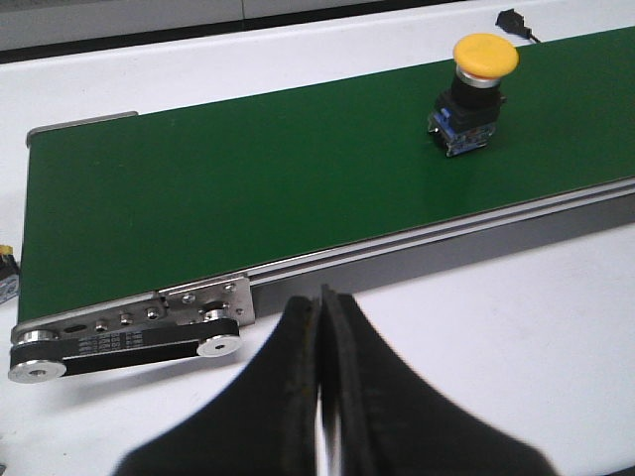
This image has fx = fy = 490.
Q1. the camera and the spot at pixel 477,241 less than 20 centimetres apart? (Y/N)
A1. N.

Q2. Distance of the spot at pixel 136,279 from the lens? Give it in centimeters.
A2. Around 28.9 centimetres.

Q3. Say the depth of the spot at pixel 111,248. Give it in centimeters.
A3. Around 30.1 centimetres.

